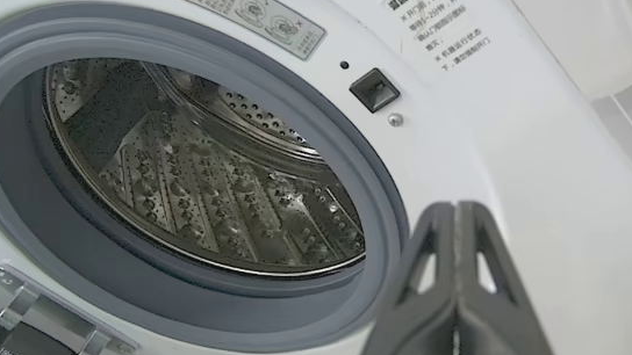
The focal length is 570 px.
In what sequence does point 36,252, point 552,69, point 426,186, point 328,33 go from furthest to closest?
point 36,252, point 426,186, point 328,33, point 552,69

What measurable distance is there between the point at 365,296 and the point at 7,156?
11.64 inches

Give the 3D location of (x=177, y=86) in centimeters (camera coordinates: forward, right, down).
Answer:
(81.6, -17.8, -12.1)

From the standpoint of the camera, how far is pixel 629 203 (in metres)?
0.31

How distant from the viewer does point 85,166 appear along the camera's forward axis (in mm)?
603

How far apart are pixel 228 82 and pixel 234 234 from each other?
35.9cm

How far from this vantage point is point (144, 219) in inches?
25.25

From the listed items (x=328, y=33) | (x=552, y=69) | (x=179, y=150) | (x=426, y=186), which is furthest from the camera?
(x=179, y=150)

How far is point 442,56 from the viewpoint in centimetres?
28.7

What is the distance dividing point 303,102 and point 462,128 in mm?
100

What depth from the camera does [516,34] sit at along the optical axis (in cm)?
26.8

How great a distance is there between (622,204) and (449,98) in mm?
127

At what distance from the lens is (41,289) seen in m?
0.58

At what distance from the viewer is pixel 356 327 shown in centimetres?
50.0

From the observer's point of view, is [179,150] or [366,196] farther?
[179,150]

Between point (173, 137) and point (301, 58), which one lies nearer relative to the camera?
point (301, 58)

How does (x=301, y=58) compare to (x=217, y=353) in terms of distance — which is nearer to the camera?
(x=301, y=58)

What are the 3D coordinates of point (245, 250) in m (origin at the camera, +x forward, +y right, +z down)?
(0.681, -0.077, 0.081)

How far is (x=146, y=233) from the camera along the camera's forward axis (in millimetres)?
633

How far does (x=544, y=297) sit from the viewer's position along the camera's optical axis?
15.14 inches

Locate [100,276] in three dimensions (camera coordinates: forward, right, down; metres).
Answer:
(0.570, -0.191, 0.090)

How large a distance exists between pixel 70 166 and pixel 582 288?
1.531 ft

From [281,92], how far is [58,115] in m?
0.30
